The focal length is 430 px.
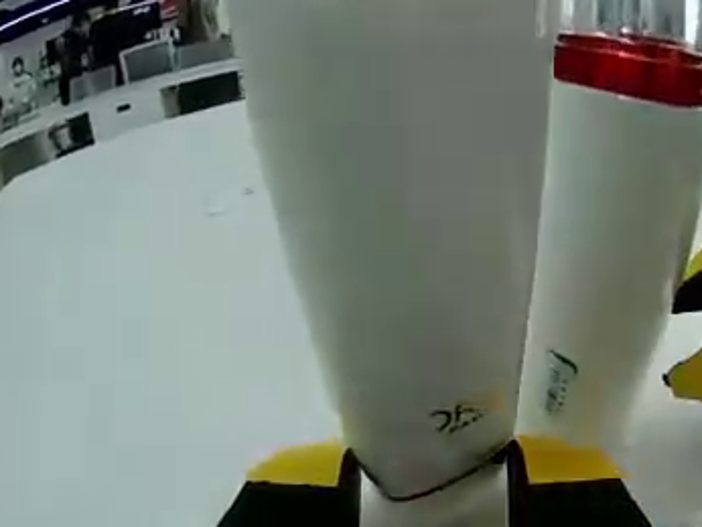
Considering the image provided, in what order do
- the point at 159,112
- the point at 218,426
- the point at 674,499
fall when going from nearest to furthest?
the point at 674,499
the point at 218,426
the point at 159,112

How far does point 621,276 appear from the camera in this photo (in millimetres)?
90

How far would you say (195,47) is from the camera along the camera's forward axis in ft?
8.970

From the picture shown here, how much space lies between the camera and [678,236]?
3.29 inches

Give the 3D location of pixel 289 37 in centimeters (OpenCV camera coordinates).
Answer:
(-0.8, -2.7, 4.6)

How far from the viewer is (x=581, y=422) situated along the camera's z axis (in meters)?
0.118

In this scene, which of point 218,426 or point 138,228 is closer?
point 218,426

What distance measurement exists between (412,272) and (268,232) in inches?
9.76

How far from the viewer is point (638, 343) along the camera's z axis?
0.101m

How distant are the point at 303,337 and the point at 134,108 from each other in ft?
6.942

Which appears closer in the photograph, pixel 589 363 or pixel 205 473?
pixel 589 363

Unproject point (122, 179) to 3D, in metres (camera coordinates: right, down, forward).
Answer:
(-0.294, -0.100, 0.480)

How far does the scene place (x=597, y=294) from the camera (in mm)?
95

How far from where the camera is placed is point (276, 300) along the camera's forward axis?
0.755 ft

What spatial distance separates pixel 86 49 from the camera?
2.779m

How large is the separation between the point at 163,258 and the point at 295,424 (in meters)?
0.184

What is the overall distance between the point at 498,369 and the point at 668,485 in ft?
0.322

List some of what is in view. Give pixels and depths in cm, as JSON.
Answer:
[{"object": "white table", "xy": [104, 321], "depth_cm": 23.3}, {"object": "tall white tube", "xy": [378, 98], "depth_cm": 4.9}, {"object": "white pump bottle", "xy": [621, 199], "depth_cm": 8.0}]
